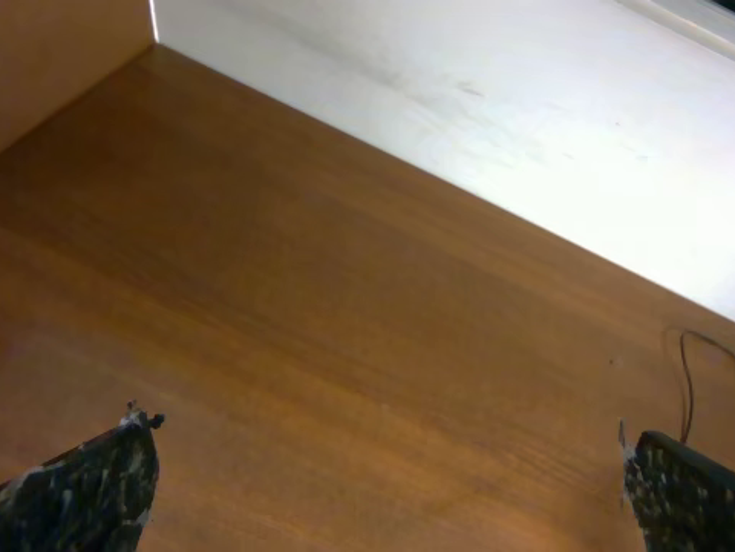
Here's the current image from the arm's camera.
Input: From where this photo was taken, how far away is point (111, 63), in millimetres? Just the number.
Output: 793
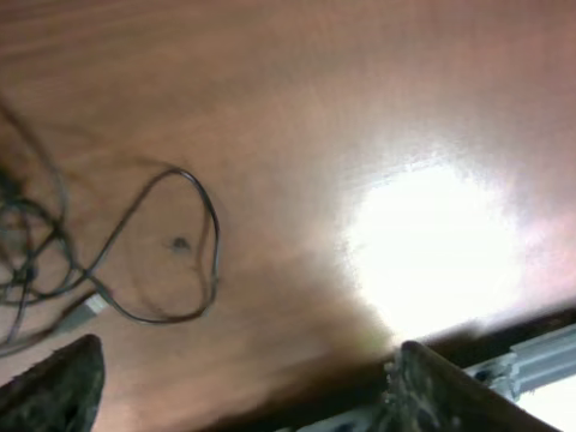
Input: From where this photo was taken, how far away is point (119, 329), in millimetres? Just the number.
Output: 296
